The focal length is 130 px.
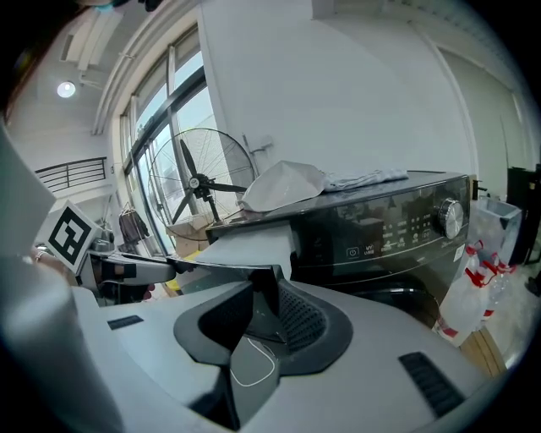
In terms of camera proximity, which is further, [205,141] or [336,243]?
[205,141]

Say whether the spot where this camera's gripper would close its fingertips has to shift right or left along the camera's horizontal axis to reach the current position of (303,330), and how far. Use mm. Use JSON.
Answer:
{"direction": "right", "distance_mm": 31}

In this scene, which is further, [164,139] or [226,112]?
[164,139]

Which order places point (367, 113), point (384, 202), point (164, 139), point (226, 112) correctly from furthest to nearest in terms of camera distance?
1. point (164, 139)
2. point (226, 112)
3. point (367, 113)
4. point (384, 202)

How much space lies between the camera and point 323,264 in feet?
0.611

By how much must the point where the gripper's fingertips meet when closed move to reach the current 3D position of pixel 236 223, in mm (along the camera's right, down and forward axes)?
(-55, -40, 136)

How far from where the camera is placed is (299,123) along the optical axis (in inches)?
29.84

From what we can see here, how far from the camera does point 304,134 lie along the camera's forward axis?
77.4 cm

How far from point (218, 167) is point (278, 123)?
537 millimetres

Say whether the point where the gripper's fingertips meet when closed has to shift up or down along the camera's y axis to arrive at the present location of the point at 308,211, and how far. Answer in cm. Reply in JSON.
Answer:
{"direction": "up", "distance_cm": 6.2}

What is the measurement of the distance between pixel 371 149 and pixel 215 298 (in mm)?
1075

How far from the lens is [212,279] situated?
4.91 inches

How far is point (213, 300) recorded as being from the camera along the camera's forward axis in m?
0.068

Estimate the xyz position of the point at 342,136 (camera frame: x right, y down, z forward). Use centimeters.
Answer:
(50.2, -54.1, 70.4)

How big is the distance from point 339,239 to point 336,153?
82.3cm

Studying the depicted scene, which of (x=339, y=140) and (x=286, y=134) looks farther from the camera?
(x=286, y=134)

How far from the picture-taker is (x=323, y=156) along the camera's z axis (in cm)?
78.5

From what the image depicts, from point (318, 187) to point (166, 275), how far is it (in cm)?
32.6

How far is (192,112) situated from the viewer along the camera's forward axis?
1297 mm

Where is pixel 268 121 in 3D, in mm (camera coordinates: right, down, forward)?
(2, -704, 811)

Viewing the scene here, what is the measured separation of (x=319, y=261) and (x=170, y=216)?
249.9 cm

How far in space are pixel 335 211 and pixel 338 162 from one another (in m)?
0.799

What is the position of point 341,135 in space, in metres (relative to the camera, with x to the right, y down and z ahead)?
(0.497, -0.547, 0.704)

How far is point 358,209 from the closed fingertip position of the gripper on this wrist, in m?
0.155

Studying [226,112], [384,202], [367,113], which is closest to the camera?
[384,202]

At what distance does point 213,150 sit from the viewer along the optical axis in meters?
0.813

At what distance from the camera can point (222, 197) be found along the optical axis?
3.178 ft
